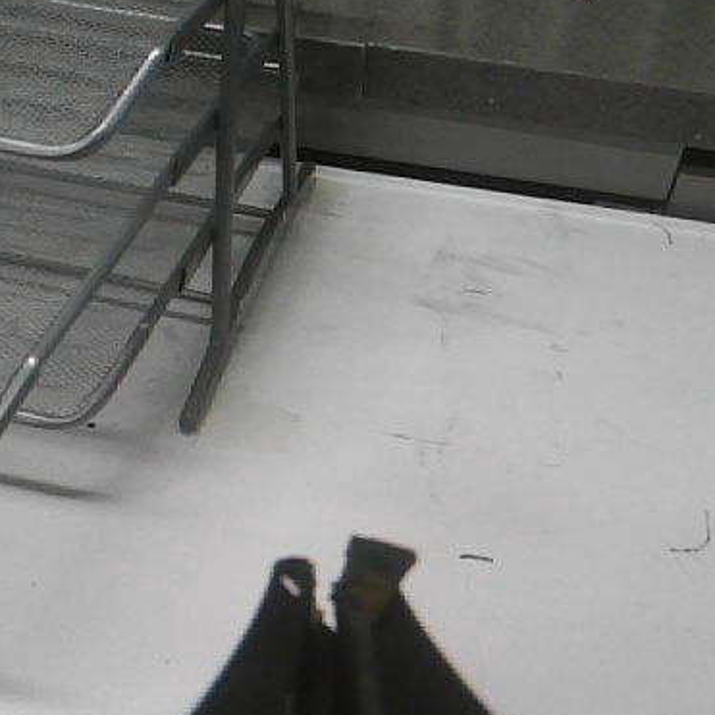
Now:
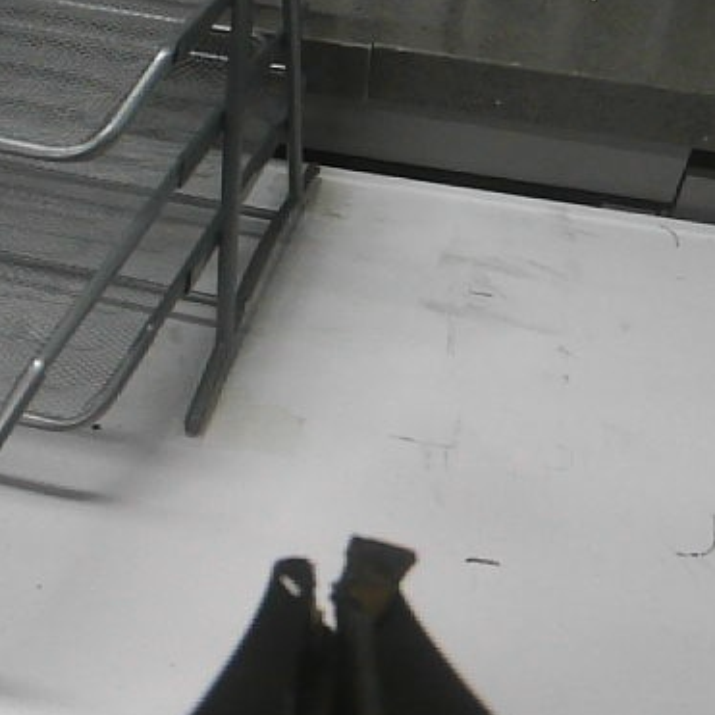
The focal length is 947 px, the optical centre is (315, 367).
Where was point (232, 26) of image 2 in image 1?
[225, 24]
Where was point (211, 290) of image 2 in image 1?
[205, 288]
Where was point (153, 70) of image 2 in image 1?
[146, 68]
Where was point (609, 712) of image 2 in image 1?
[603, 707]
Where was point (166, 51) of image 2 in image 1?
[159, 49]
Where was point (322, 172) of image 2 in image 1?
[317, 171]
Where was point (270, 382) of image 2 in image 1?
[265, 380]
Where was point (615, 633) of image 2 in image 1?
[609, 628]
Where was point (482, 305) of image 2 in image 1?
[477, 303]
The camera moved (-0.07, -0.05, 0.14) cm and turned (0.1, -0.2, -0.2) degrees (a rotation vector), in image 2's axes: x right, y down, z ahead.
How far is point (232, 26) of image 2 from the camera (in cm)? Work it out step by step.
In image 1: (225, 24)
Lens distortion: small
With the camera's turn undone = (225, 24) rotated by (-0.1, 0.2, 0.2) degrees = (230, 26)
Disparity in x = 230 − 232 = -2 px, too small to triangulate
Estimated depth ≈ 43.1 cm
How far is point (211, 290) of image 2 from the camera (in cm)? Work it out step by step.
In image 1: (205, 288)
Lens distortion: small
With the camera's turn undone = (205, 288) rotated by (-0.1, 0.2, 0.2) degrees = (209, 289)
Disparity in x = 209 − 211 = -2 px, too small to triangulate
Estimated depth ≈ 53.6 cm
